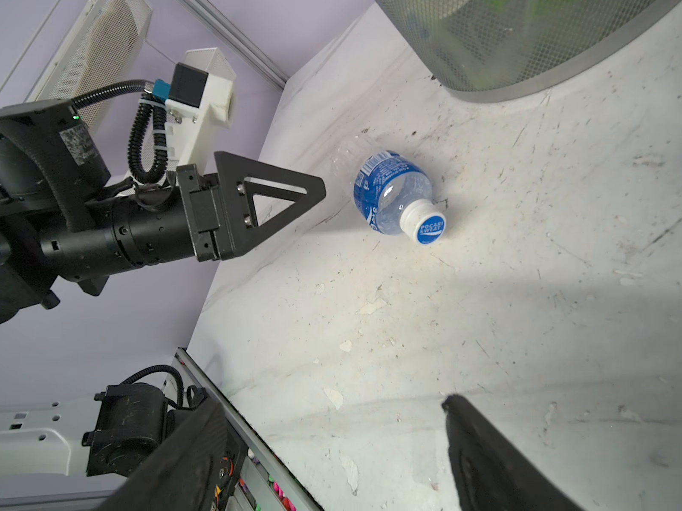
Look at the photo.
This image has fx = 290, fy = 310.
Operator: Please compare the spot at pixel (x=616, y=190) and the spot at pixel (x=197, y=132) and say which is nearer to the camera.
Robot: The spot at pixel (x=616, y=190)
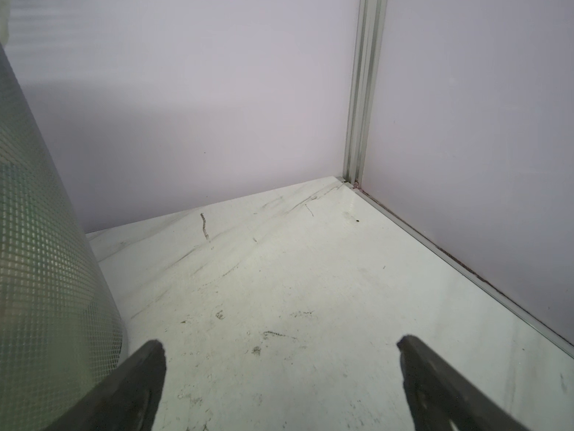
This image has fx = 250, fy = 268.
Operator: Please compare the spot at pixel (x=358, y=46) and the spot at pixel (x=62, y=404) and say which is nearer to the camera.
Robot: The spot at pixel (x=62, y=404)
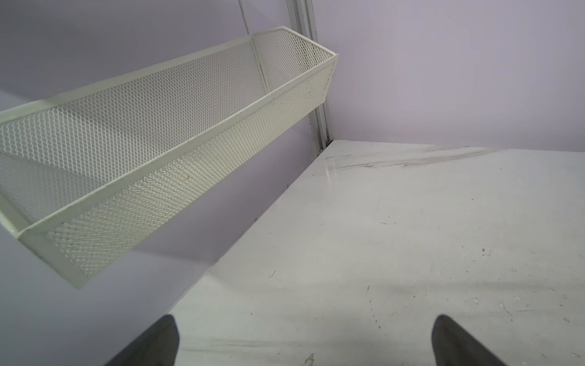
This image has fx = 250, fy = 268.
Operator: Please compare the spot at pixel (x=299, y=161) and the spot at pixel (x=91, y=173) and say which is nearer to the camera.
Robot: The spot at pixel (x=91, y=173)
